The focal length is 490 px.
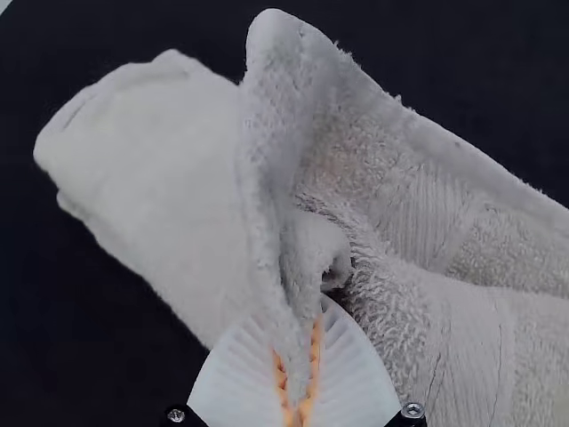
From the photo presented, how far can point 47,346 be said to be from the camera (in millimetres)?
234

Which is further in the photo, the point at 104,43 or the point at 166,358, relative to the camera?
the point at 104,43

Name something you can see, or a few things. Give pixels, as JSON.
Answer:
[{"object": "towel", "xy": [152, 170]}]

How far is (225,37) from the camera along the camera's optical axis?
0.890 ft

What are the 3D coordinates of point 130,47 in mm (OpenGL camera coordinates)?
(-110, 121, -299)

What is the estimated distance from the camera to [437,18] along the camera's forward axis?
0.23 meters

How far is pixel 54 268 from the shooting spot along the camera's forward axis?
0.25m

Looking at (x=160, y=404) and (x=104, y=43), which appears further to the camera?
(x=104, y=43)

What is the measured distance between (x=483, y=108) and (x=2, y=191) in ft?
1.02

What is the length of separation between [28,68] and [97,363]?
26.8 centimetres

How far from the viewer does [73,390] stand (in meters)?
0.22

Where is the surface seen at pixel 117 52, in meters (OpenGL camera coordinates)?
(-0.121, 0.120, -0.302)

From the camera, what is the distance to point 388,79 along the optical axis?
22.2 cm

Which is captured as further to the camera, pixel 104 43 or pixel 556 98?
pixel 104 43

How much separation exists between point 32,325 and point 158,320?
0.10 metres

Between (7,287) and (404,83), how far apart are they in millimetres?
263

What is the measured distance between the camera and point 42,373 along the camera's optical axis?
22.9 cm

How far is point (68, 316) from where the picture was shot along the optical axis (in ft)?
0.78
